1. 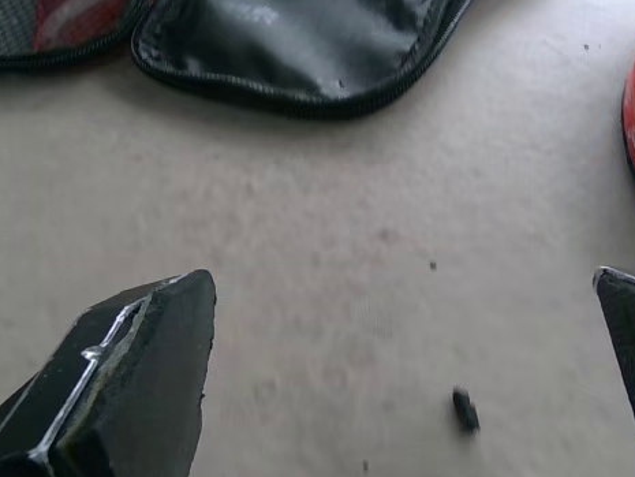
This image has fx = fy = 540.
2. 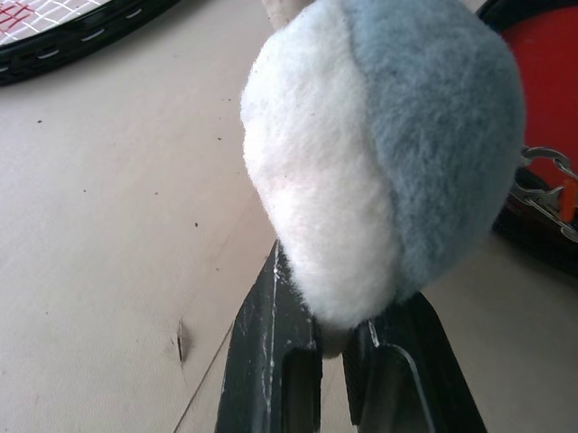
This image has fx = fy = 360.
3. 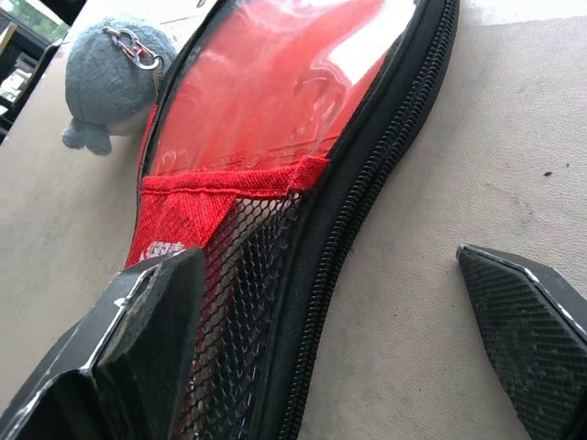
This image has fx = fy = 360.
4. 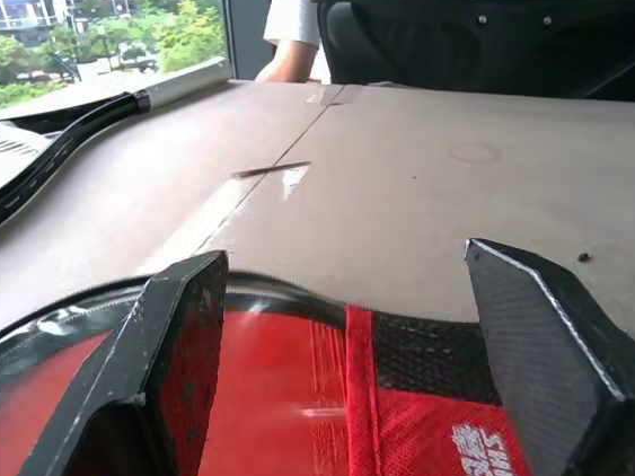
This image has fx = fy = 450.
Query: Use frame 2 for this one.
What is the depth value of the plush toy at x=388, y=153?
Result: 2.1 in.
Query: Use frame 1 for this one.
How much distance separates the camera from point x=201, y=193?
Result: 6.7 in.
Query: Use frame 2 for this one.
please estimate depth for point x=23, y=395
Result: 4.5 in.
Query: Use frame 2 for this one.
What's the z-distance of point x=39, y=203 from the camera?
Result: 6.1 in.
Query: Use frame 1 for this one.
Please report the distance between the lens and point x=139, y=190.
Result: 6.8 in.
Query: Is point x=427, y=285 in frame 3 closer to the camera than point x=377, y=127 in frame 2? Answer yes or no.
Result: No.
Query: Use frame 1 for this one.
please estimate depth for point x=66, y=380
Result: 2.5 in.
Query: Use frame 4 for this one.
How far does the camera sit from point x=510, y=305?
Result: 3.2 in.
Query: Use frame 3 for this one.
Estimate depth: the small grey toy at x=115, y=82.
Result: 8.5 in.
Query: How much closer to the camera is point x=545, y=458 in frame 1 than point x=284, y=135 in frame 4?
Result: 11.6 in.
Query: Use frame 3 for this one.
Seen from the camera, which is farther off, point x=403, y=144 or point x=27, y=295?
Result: Point x=27, y=295.
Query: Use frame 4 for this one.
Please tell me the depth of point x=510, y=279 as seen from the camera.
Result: 3.2 in.
